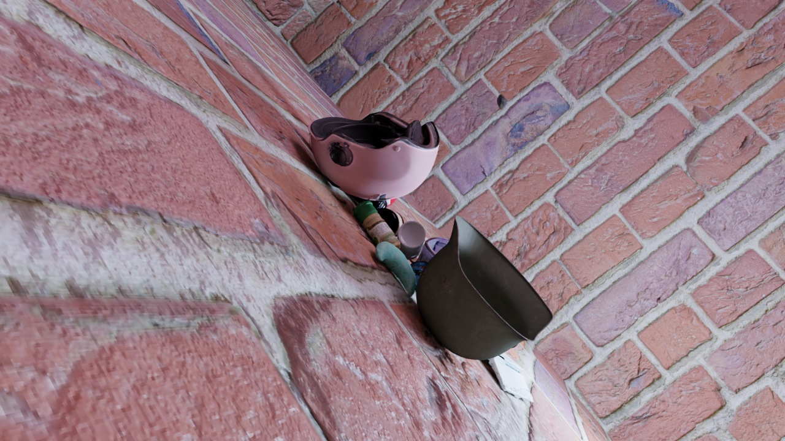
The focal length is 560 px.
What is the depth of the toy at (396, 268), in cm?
96.5
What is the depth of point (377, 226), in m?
1.027
